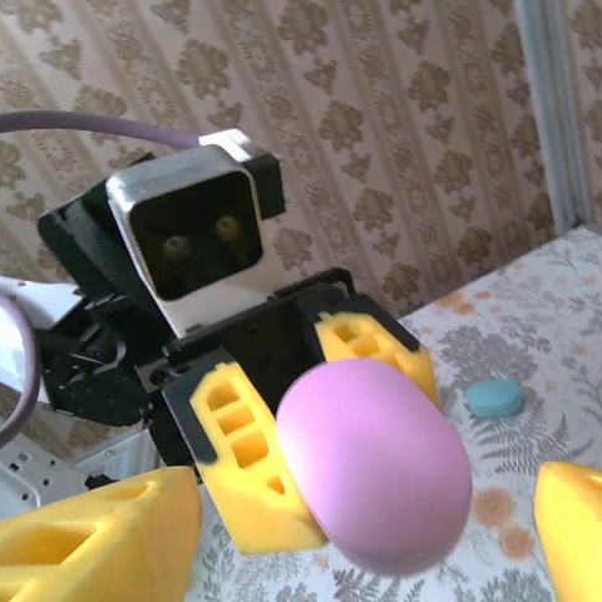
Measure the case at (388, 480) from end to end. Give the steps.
True size ≈ 5.8 cm
Edge pixels: (317, 367), (438, 560)
Size in pixels = √((438 − 317)² + (560 − 367)²) = 228 px
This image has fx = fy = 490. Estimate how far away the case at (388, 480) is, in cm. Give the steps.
Distance = focal length × true size / size in pixels = 490 × 5.8 / 228 = 12.5 cm
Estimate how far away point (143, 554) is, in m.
0.07
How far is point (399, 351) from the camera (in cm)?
16.7
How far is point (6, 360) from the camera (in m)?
0.29
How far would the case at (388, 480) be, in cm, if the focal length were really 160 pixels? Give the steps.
Distance = focal length × true size / size in pixels = 160 × 5.8 / 228 = 4.1 cm
